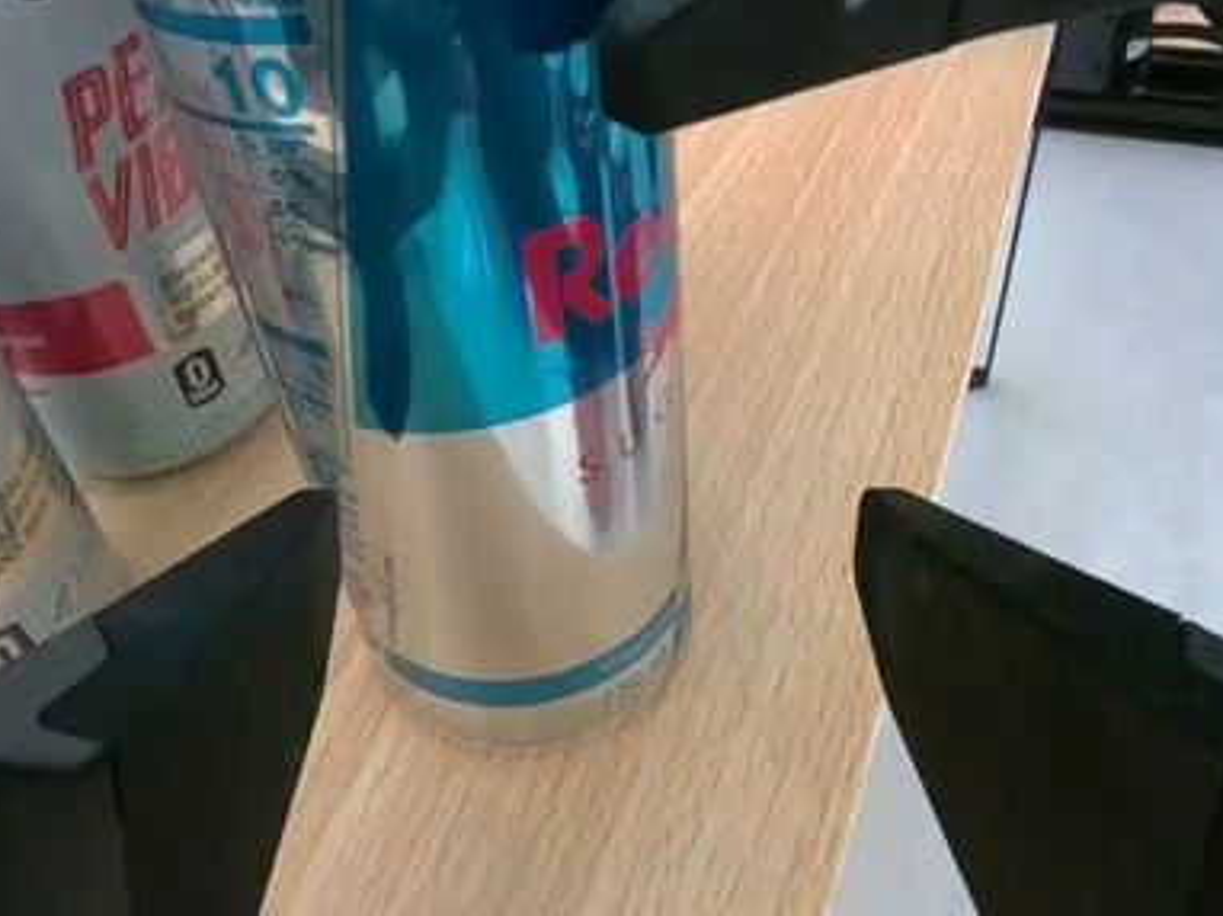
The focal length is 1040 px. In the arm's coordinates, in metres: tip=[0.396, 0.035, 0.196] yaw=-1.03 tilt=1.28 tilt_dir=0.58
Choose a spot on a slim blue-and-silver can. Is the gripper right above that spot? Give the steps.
Slim blue-and-silver can: pixel (504, 245)
Going straight down, the gripper lands at: (613, 800)
Offset right in the image ≈ -0.007 m
Offset up in the image ≈ 0.009 m
Image right, in the arm's axes = (cos(yaw), sin(yaw)) = (cos(-1.03), sin(-1.03)) = (0.515, -0.857)
Image up, in the arm's axes = (-sin(yaw), cos(yaw)) = (0.857, 0.515)
Move = offset right · image right + offset up · image up = -0.007 · (0.515, -0.857) + 0.009 · (0.857, 0.515) = (0.004, 0.011) m
Goal = tip + move = (0.396, 0.035) + (0.004, 0.011) = (0.400, 0.046) m
Distance to move = √(0.004² + 0.011²) = 0.012 m
Lined up (within 0.02 m)? 0.012 < 0.02, so yes
